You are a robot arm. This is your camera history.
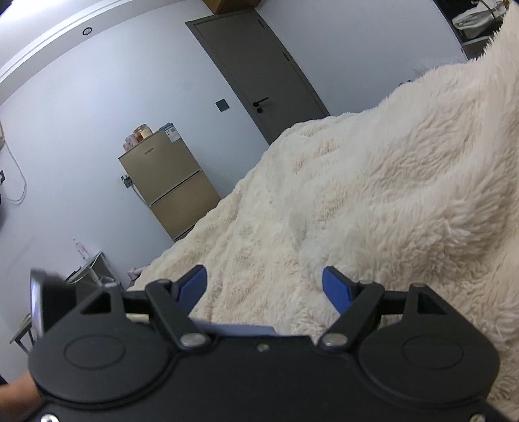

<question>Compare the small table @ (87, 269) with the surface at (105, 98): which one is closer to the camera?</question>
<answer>small table @ (87, 269)</answer>
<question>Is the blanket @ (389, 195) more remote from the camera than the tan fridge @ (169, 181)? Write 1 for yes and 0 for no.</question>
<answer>0</answer>
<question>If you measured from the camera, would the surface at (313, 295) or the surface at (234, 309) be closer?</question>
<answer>surface at (313, 295)</answer>
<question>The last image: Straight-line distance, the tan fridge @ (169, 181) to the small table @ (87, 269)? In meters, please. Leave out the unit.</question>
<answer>0.69</answer>
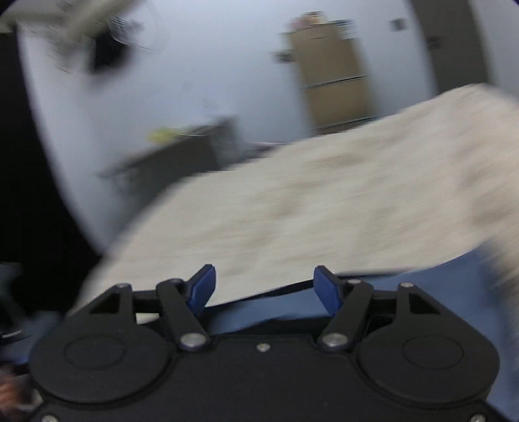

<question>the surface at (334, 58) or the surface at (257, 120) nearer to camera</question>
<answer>surface at (334, 58)</answer>
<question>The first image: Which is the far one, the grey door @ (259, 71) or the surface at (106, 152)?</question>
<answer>grey door @ (259, 71)</answer>
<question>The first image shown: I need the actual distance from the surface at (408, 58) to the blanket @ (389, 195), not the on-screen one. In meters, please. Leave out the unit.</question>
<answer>1.70</answer>
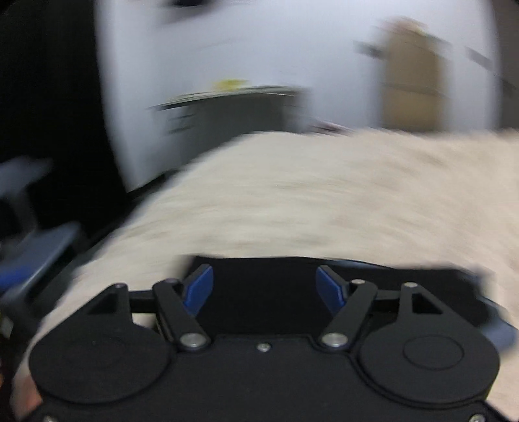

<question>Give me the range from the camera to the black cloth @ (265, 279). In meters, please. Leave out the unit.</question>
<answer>0.32</answer>
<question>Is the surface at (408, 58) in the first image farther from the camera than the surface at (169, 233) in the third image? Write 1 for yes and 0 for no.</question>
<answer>1</answer>
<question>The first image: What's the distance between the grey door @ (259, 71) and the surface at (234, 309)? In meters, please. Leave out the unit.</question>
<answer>2.05</answer>
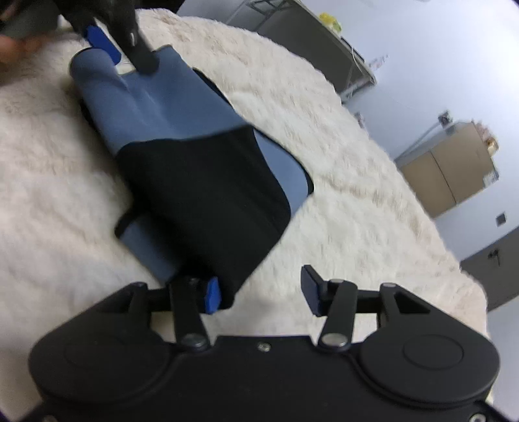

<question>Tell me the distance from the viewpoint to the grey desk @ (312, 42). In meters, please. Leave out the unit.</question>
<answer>1.41</answer>
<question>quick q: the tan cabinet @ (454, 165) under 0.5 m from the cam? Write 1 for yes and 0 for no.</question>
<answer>0</answer>
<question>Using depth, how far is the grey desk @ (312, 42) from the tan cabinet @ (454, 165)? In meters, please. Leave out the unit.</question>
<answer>1.27</answer>
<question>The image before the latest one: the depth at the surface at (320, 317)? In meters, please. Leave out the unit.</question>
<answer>0.26</answer>
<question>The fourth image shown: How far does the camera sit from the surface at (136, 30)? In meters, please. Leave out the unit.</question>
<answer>0.12</answer>
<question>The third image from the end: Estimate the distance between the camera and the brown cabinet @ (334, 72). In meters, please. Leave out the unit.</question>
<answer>1.06</answer>
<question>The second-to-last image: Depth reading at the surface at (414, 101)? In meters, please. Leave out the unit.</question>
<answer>1.01</answer>
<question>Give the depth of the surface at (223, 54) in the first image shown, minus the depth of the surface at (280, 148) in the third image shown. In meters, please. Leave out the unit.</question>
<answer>0.87</answer>
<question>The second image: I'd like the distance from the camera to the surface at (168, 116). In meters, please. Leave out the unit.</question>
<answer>1.62</answer>
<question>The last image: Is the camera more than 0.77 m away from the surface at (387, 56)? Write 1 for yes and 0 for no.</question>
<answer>1</answer>
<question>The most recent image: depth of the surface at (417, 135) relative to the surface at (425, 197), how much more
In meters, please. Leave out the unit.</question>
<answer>0.20</answer>
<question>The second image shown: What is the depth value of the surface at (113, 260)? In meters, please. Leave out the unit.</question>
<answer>0.49</answer>
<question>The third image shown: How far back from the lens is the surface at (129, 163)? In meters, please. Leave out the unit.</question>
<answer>1.72</answer>
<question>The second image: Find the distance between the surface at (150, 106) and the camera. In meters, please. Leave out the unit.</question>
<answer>1.58</answer>
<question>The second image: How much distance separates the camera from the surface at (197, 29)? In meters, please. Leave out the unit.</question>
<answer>1.28</answer>
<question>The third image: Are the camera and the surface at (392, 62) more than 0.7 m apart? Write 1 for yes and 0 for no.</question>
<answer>1</answer>
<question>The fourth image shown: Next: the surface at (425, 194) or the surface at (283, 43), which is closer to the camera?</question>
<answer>surface at (425, 194)</answer>
